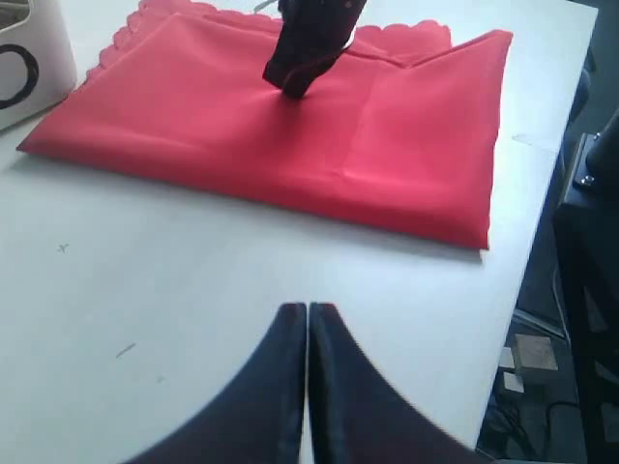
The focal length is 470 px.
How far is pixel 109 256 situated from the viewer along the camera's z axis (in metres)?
0.360

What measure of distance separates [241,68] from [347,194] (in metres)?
0.212

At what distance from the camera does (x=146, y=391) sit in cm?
29.4

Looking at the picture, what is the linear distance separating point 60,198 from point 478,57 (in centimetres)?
45.0

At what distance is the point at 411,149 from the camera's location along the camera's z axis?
0.440 meters

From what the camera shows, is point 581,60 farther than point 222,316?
Yes

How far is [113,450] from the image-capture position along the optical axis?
0.270m

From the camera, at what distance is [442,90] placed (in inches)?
19.83

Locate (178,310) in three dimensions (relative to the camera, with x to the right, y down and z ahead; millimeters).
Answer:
(-90, 69, 331)

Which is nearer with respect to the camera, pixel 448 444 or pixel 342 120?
pixel 448 444

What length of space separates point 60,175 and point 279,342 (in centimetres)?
38.8

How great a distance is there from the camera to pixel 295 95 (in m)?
0.478

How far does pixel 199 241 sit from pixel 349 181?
0.134 meters

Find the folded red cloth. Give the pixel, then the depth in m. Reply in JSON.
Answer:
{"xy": [241, 134], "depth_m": 0.442}

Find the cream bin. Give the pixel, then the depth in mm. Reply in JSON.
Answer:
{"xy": [29, 58], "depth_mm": 435}

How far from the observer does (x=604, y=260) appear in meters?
0.379

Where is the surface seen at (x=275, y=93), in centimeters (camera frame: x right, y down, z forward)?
(-3.3, -12.0, 48.8)

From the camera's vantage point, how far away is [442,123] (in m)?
0.465
